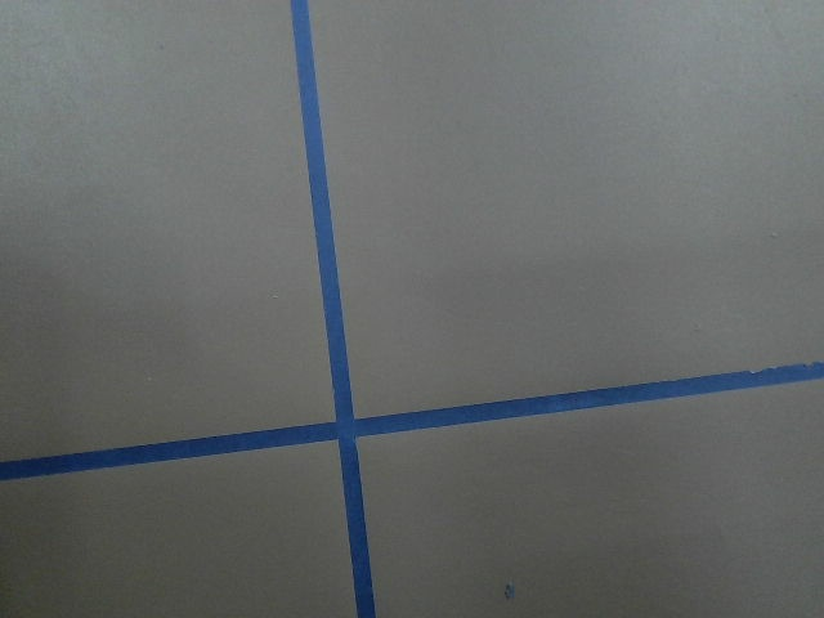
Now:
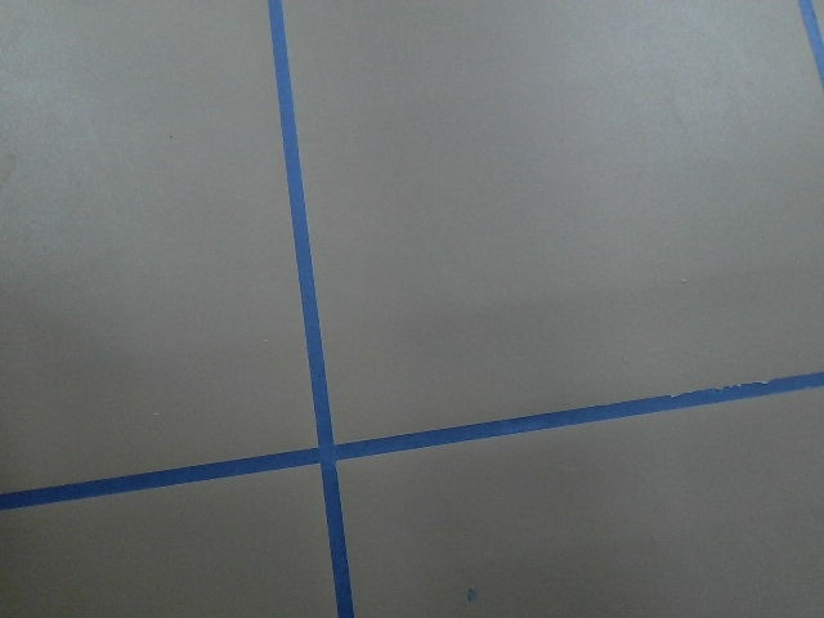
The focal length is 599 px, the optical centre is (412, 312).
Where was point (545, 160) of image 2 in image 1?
[613, 83]
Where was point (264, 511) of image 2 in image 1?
[274, 492]
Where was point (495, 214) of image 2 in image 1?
[550, 149]
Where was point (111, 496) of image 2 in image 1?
[100, 470]
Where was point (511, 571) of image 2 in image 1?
[555, 566]
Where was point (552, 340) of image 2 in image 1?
[614, 303]
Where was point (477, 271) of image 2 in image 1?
[526, 218]
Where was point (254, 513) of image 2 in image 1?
[262, 493]
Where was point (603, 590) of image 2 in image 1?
[658, 590]
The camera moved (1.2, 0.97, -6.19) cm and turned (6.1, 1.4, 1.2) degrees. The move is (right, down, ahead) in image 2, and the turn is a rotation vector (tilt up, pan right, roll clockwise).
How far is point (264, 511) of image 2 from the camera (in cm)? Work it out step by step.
Match in image 1: (274, 492)
Lens distortion: small
Without the rotation = (274, 492) rotated by (-6.1, -1.4, -1.2) degrees = (257, 569)
Disparity in y = 569 − 511 = 58 px
Pixels from centre = 569 − 312 = 257 px
Depth = (focal length × move down − pixels from centre × move ahead) ÷ disparity = (599 × 0.97 − 257 × (-6.19)) ÷ 58 = (581.03 − (-1590.83)) ÷ 58 = 2171.86 ÷ 58 = 37.4 cm
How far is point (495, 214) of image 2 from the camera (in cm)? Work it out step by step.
Match in image 1: (550, 149)
Lens distortion: small
Without the rotation = (550, 149) rotated by (-6.1, -1.4, -1.2) degrees = (529, 214)
Disparity in x = 529 − 495 = 34 px
Pixels from centre = 529 − 412 = 117 px
Depth = (focal length × move right − pixels from centre × move ahead) ÷ disparity = (599 × 1.2 − 117 × (-6.19)) ÷ 34 = (718.8 − (-724.23)) ÷ 34 = 1443.03 ÷ 34 = 42.4 cm
